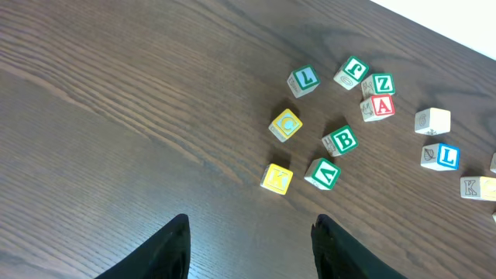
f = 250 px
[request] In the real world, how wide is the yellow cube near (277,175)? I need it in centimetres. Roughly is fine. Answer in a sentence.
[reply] The yellow cube near (277,175) is roughly 3 centimetres across.
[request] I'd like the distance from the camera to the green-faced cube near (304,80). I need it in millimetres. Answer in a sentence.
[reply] The estimated depth of the green-faced cube near (304,80) from the camera is 334 millimetres.
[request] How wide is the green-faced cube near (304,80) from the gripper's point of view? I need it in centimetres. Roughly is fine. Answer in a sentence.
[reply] A grasp on the green-faced cube near (304,80) requires a jaw opening of about 4 centimetres.
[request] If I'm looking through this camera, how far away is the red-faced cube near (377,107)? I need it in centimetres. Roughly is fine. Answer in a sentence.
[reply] The distance from the camera to the red-faced cube near (377,107) is 34 centimetres.
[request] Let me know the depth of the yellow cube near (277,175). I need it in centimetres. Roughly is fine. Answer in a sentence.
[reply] Along the camera's viewing axis, the yellow cube near (277,175) is 31 centimetres out.
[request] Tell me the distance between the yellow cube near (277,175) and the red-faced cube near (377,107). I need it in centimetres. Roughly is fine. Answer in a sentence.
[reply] The yellow cube near (277,175) and the red-faced cube near (377,107) sit about 17 centimetres from each other.
